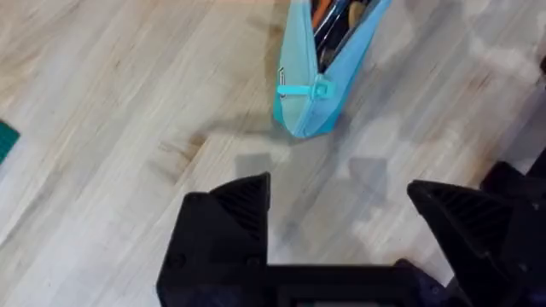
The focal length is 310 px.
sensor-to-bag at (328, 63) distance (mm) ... 309
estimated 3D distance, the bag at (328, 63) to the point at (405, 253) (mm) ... 264
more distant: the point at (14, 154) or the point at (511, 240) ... point at (14, 154)
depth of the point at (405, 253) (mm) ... 401
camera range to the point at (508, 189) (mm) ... 382
